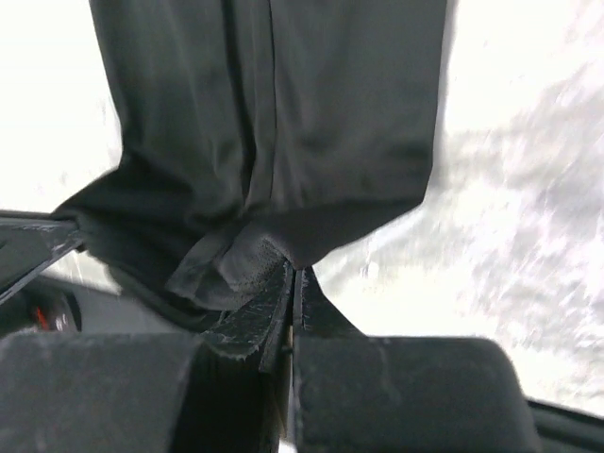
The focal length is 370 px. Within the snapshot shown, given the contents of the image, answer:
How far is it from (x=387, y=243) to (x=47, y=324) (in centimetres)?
43.6

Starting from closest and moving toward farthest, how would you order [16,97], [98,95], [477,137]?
[477,137], [98,95], [16,97]

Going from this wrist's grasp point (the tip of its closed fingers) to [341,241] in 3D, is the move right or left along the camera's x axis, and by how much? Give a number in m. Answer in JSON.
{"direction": "right", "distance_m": 0.022}

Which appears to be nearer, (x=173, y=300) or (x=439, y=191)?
(x=439, y=191)

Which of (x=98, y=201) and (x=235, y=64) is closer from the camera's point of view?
(x=235, y=64)

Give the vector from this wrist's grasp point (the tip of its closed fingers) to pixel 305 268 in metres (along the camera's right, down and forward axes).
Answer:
(0.004, -0.003, -0.014)

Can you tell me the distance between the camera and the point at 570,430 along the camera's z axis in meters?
0.220

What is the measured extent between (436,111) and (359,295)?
126mm

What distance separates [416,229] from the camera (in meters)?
0.215

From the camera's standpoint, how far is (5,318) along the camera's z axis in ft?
1.358

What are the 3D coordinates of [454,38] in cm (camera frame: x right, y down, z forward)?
(6.8, -8.7, 17.2)

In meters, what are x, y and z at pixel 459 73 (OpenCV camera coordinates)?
(0.072, -0.073, 0.177)

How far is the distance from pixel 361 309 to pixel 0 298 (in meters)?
0.210

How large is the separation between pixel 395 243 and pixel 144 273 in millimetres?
159

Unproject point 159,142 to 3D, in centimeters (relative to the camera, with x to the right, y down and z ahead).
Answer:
(-10.8, -6.0, 26.7)

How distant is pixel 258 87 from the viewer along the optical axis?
0.706 ft

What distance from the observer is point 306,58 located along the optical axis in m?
0.197

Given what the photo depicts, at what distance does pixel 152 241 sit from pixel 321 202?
0.393ft

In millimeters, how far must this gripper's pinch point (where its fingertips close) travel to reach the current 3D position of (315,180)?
86

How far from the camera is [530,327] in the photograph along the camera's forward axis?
0.209 meters

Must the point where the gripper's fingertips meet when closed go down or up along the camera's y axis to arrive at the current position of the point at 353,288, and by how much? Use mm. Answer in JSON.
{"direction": "down", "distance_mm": 24}

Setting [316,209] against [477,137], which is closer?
[477,137]

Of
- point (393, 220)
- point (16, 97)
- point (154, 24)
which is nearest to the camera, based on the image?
point (393, 220)

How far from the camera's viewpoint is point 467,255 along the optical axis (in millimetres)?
209

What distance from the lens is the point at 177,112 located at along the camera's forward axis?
251 millimetres

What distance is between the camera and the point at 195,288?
0.222 meters
